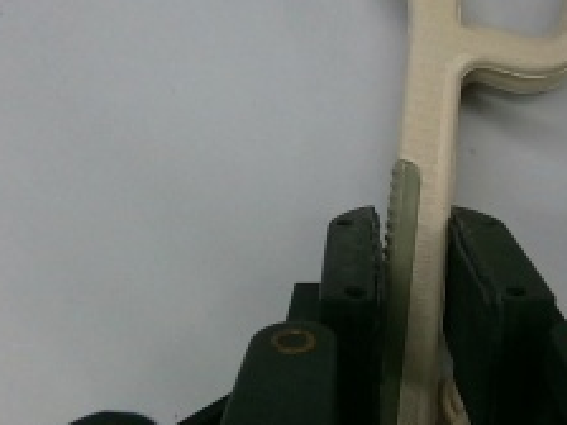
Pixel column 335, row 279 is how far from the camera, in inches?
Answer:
3.0 inches
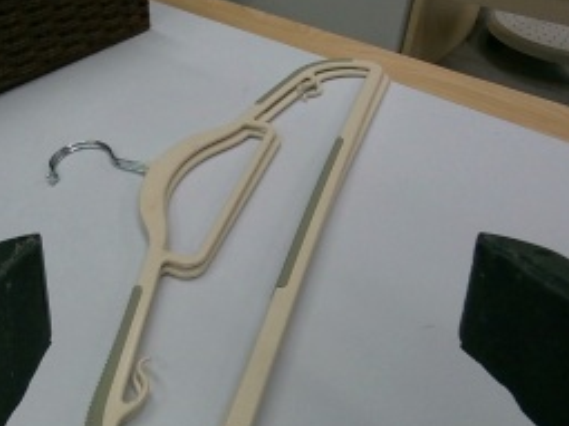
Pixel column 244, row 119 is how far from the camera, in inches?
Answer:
15.0 inches
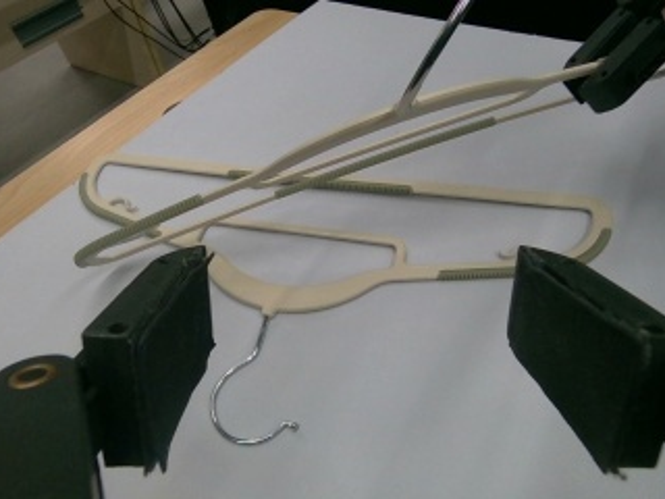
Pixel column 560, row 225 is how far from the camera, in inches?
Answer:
12.2 inches
